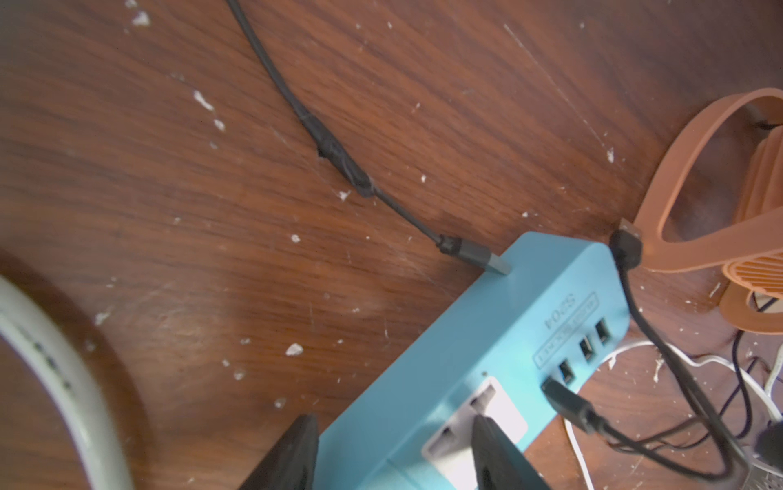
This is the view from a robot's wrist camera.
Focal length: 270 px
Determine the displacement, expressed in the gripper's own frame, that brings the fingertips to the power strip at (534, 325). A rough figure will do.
right 5 centimeters / up 2 centimeters / forward 2 centimeters
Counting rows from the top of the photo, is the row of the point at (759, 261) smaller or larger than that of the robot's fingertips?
smaller
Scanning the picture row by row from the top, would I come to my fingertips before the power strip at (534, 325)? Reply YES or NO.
NO
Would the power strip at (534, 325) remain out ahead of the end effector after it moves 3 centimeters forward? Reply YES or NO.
NO
